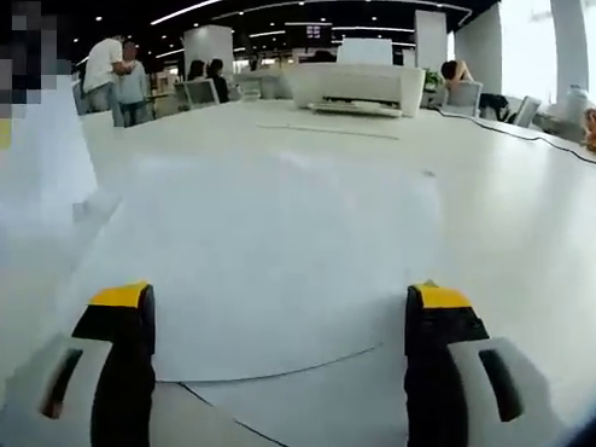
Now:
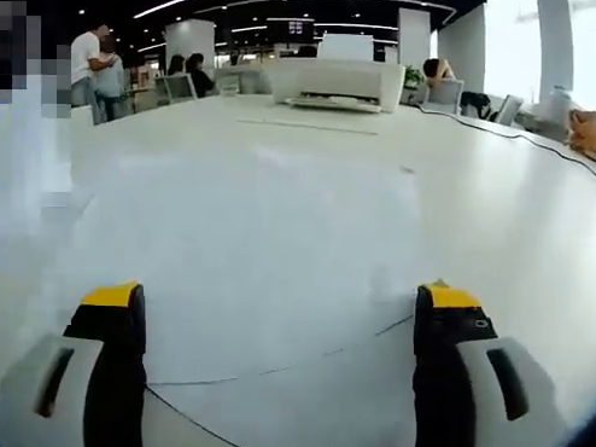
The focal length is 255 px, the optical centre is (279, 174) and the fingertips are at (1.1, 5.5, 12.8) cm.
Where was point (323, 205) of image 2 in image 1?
[347, 208]
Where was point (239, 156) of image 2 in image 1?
[263, 160]
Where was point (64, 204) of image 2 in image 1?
[84, 206]
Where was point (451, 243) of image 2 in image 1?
[468, 245]
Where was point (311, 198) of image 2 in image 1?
[335, 201]
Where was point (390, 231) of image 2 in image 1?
[410, 233]
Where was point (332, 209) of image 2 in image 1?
[355, 211]
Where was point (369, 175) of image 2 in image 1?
[391, 179]
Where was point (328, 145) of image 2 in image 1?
[351, 149]
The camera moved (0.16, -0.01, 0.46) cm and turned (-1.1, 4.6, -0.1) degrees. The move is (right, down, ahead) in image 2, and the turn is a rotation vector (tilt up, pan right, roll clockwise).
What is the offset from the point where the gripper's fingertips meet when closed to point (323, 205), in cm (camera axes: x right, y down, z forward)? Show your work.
Match in image 1: (347, 208)
Lens distortion: small
Corrected for the turn = (347, 208) rotated by (1.1, -4.6, 0.1) degrees = (325, 203)
Shift in x = 325 − 323 = 2 px, too small to triangulate
Depth ≈ 19.7 cm
Right of the camera = (x − centre x) × depth ÷ focal length = (323 − 279) × 19.7 ÷ 255 = 3.4 cm
Down from the camera = (y − centre y) × depth ÷ focal length = (205 − 174) × 19.7 ÷ 255 = 2.4 cm
Offset = (right, down, depth) − fingertips = (3.4, 2.4, 19.7) − (1.1, 5.5, 12.8) = (2.3, -3.1, 6.9) cm
Between the fingers? no
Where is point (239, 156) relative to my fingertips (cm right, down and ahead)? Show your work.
Match in image 1: (263, 160)
Lens distortion: small
Corrected for the turn = (263, 160) rotated by (1.1, -4.6, 0.1) degrees = (242, 155)
Shift in x = 242 − 239 = 3 px, too small to triangulate
Depth ≈ 30.9 cm
Right of the camera = (x − centre x) × depth ÷ focal length = (239 − 279) × 30.9 ÷ 255 = -4.8 cm
Down from the camera = (y − centre y) × depth ÷ focal length = (156 − 174) × 30.9 ÷ 255 = -2.2 cm
Offset = (right, down, depth) − fingertips = (-4.8, -2.2, 30.9) − (1.1, 5.5, 12.8) = (-5.9, -7.7, 18.1) cm
Between the fingers? no
